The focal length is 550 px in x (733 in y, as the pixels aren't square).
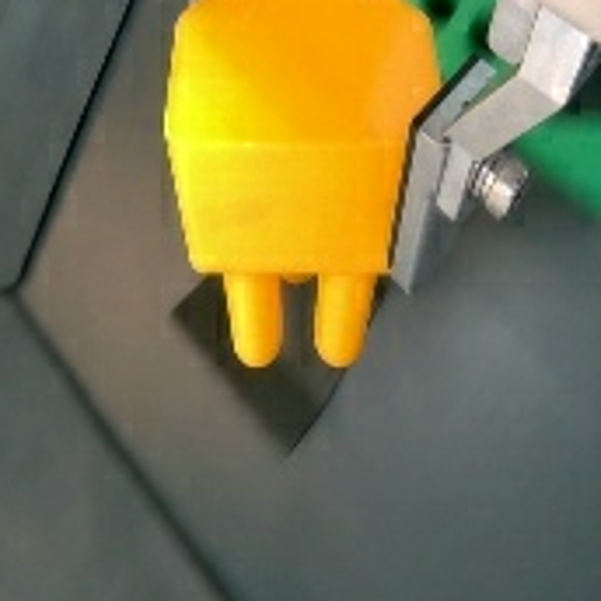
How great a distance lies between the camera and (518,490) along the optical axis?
0.351m

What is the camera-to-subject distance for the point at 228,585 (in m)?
0.440

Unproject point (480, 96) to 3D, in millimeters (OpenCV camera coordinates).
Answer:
(33, -28, 99)

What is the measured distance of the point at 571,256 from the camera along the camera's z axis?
13.09 inches

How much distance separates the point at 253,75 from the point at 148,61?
37.2 cm

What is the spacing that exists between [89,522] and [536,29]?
44.8 centimetres

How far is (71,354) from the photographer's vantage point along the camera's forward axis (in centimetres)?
49.8

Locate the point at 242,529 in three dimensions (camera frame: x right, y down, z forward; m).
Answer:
(-0.045, 0.133, 0.432)

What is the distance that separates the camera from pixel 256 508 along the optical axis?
427 millimetres

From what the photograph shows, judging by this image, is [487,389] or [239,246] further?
[487,389]

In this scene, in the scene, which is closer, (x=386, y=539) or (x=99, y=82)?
(x=386, y=539)

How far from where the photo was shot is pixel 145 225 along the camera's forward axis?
45.9 centimetres

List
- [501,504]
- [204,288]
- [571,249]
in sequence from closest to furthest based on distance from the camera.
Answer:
[571,249], [501,504], [204,288]

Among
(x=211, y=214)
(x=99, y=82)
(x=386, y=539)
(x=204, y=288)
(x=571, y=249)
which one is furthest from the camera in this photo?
(x=99, y=82)

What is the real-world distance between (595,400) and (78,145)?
43.6 centimetres

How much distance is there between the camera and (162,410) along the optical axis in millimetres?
459

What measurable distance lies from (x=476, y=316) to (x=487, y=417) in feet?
0.162

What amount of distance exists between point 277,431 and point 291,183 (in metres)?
0.273

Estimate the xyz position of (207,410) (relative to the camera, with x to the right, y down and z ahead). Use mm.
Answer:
(-75, 66, 442)

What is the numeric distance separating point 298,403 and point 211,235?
265 mm

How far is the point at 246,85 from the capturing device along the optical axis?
0.384 ft

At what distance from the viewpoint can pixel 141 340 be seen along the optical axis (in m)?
0.465

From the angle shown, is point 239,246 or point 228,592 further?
point 228,592
